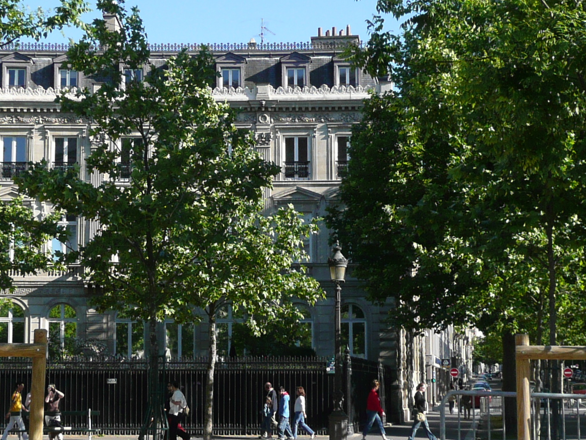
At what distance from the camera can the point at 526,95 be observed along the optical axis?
963 cm

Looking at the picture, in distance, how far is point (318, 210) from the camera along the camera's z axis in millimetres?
49805

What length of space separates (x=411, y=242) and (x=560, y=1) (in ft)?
64.3

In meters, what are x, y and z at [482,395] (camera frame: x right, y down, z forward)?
(2.17, 2.02, 11.84)

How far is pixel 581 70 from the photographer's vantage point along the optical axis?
9.38m

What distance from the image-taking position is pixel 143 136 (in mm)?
21631

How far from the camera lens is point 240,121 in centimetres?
4978

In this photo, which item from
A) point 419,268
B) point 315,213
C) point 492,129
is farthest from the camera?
point 315,213

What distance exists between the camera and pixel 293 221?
33.1 meters

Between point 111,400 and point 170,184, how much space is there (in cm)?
1139

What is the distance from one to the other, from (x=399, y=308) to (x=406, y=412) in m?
7.20

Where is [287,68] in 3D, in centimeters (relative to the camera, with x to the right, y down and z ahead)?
(-34, -786, 5317)

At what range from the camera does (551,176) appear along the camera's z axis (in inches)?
415

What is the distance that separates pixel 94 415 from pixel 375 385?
8402 millimetres

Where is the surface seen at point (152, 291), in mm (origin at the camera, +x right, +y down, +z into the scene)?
(-2979, 1516, 21395)

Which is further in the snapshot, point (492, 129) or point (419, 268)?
point (419, 268)

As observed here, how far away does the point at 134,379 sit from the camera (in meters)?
30.2

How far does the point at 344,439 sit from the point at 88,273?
27.6 ft

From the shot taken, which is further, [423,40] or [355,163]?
[355,163]

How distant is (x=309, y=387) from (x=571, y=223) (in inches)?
541

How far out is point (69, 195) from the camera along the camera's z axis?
66.2 ft

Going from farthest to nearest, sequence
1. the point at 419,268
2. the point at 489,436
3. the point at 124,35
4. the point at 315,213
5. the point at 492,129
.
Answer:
the point at 315,213
the point at 419,268
the point at 124,35
the point at 489,436
the point at 492,129
